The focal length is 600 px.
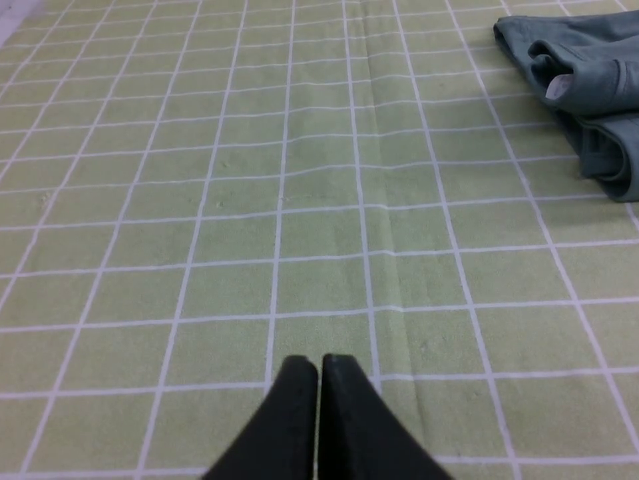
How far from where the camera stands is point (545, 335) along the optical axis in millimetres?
266

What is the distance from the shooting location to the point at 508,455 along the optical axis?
8.88 inches

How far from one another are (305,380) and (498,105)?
0.35m

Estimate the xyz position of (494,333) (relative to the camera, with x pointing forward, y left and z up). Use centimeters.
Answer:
(26.9, -7.8, -4.1)

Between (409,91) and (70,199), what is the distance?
0.24 meters

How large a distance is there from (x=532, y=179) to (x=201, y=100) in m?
0.24

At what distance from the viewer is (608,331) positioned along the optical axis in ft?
0.87

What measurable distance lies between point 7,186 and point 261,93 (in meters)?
0.19

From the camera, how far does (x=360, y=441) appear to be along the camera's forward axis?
83mm

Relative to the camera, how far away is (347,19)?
0.54 meters

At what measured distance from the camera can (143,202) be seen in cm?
35.9

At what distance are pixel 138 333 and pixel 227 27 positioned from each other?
1.189 feet

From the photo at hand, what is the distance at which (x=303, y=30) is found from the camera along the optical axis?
536mm

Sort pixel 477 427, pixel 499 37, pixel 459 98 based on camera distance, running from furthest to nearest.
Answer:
pixel 499 37, pixel 459 98, pixel 477 427

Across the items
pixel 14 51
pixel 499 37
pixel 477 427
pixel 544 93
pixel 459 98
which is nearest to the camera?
pixel 477 427

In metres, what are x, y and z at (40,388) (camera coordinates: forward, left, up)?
(0.262, 0.123, -0.065)

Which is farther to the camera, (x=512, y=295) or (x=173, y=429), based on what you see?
(x=512, y=295)

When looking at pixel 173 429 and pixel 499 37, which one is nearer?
pixel 173 429

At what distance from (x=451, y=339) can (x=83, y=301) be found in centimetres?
18.1

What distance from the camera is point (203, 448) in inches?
9.25

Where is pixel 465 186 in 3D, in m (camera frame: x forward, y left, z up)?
(0.350, -0.084, 0.031)

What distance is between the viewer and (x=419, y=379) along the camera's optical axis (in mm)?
253

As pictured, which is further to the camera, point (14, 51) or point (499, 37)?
point (14, 51)
